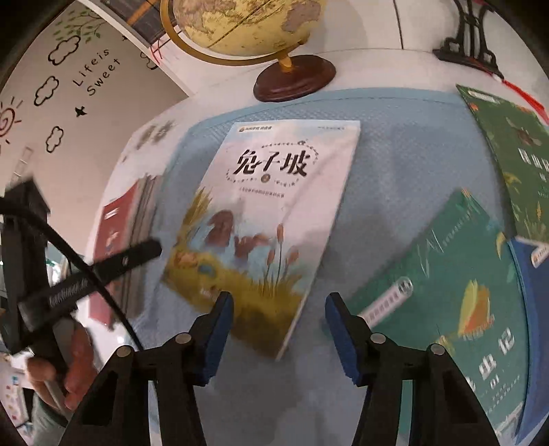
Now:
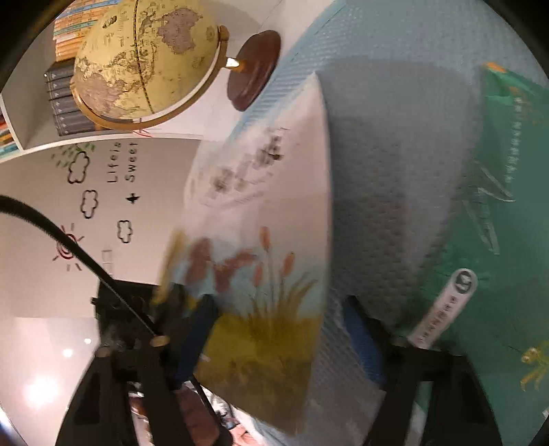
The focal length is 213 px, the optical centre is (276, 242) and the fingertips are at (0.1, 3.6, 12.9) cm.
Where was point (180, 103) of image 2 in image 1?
[233, 58]
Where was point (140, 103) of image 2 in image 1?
[217, 32]
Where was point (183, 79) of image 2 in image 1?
[259, 44]
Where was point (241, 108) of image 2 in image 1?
[261, 99]
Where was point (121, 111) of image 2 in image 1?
[198, 23]
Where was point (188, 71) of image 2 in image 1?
[268, 44]
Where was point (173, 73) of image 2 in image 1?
[262, 35]
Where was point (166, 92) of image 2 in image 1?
[240, 43]
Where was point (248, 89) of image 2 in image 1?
[282, 90]
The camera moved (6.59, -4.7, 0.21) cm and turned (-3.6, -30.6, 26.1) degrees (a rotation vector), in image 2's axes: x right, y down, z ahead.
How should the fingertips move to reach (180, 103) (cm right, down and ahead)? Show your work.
Same point in image 1: (233, 58)
Lens distortion: too large to triangulate
Depth by eye ~ 20.5 cm
Right of the camera ~ -12.1 cm
Down from the camera ~ -17.4 cm
From the fingertips = (right, down, depth) - fingertips = (-12.1, -17.4, 20.5) - (0.1, 3.6, 12.9) = (-12.2, -21.0, 7.6) cm
Between the fingers? no
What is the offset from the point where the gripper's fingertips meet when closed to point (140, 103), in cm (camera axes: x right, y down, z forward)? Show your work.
Same point in image 1: (217, 32)
Lens distortion: too large to triangulate
Depth by eye ~ 15.7 cm
Right of the camera ~ -14.6 cm
Down from the camera ~ -15.0 cm
From the fingertips = (right, down, depth) - fingertips = (-14.6, -15.0, 15.7) - (0.1, 3.6, 12.9) = (-14.7, -18.6, 2.8) cm
Between the fingers? no
